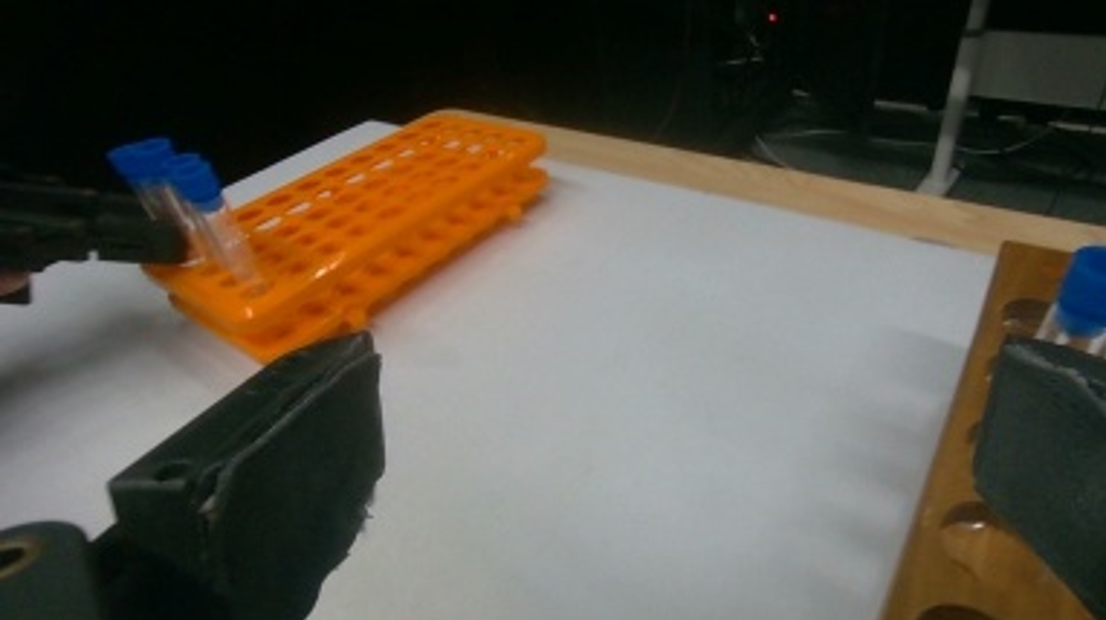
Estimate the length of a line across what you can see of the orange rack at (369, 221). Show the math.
Physical size ~ 23.9 cm
Opposite edges: (196, 317), (543, 150)
Size in the image = sqrt((543 - 196)**2 + (317 - 150)**2) = 385 px
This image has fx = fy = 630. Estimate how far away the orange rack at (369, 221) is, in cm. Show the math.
Distance from the camera = focal length * physical size / size in the image = 630 * 23.9 / 385 = 39.1 cm
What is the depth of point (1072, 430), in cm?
7.2
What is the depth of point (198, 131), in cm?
103.7
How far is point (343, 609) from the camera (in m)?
0.237
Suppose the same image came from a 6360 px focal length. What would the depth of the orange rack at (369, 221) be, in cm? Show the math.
Distance from the camera = focal length * physical size / size in the image = 6360 * 23.9 / 385 = 394.8 cm
